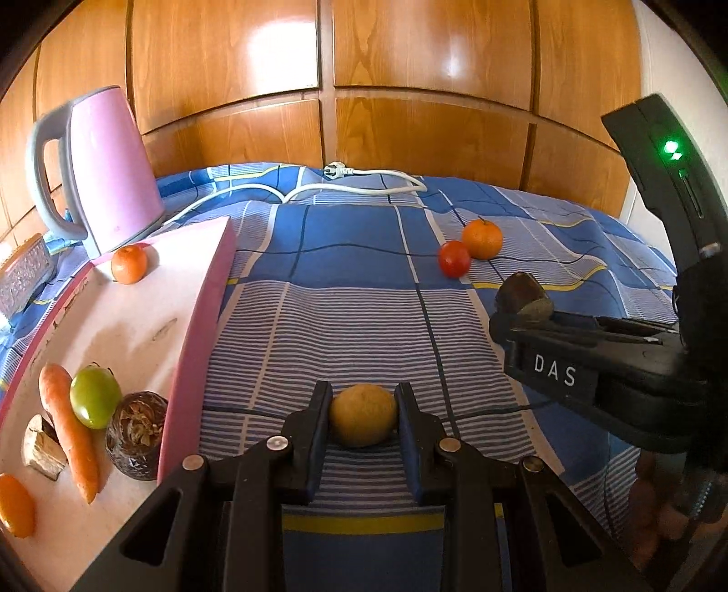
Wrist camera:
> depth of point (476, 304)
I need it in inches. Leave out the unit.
7.4
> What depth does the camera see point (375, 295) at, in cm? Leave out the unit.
19.1
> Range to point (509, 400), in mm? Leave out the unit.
123
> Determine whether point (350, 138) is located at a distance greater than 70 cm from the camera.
no
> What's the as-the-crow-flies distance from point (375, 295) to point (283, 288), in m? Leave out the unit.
0.066
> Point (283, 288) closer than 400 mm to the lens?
yes
